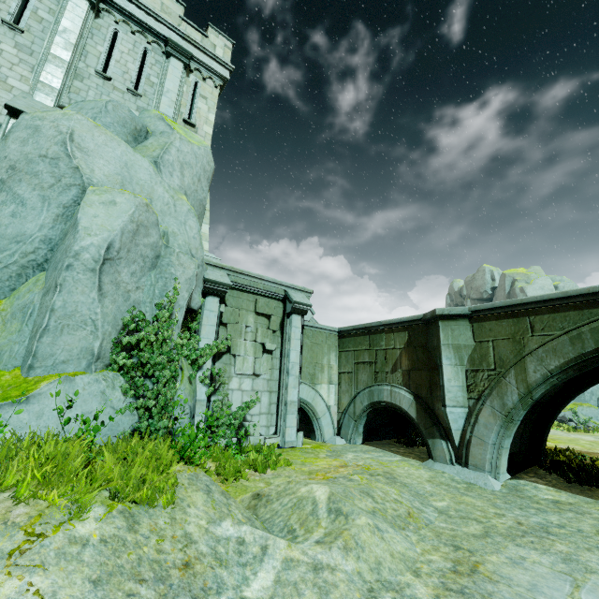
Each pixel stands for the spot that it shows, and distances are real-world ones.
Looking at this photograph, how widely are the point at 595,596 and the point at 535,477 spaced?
6.01 m

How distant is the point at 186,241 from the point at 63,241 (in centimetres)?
300

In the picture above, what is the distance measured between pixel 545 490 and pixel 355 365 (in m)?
6.82

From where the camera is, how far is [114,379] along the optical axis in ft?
20.1

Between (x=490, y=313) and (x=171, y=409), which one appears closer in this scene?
(x=171, y=409)

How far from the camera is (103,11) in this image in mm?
10469

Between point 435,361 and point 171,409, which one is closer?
point 171,409

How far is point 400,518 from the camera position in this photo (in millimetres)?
5426

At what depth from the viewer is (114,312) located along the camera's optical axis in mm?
6301

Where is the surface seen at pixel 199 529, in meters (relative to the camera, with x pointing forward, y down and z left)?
(3.84, 2.94, 1.28)

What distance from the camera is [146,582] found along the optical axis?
2871mm

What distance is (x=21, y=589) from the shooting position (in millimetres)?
2297

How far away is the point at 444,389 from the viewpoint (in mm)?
9289

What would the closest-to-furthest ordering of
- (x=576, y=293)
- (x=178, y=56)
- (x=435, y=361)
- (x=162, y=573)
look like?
(x=162, y=573) → (x=576, y=293) → (x=435, y=361) → (x=178, y=56)

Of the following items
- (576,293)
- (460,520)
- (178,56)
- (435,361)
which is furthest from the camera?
(178,56)

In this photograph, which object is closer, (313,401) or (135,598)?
(135,598)

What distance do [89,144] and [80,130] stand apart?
360mm

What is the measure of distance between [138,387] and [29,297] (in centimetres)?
296

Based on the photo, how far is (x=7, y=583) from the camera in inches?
90.8

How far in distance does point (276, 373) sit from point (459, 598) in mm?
8243

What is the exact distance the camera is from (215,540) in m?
3.79

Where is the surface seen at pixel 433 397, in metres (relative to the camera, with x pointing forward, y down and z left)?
(9.91, 3.24, -4.45)

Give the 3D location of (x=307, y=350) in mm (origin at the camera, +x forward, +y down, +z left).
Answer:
(12773, 2175, -339)
